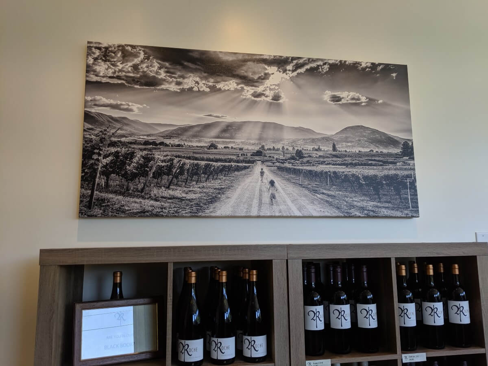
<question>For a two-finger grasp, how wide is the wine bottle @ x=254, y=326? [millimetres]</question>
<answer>66 mm</answer>
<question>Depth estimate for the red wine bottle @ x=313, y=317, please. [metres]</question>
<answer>1.678 m</answer>
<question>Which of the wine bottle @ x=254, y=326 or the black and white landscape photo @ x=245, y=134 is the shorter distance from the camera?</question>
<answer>the wine bottle</answer>
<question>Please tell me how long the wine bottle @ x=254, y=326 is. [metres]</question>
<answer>0.299 m</answer>
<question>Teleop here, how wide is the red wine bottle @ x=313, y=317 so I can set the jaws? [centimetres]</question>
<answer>6.1 cm</answer>
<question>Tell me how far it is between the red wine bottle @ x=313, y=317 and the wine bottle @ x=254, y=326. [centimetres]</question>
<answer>19.5 cm</answer>
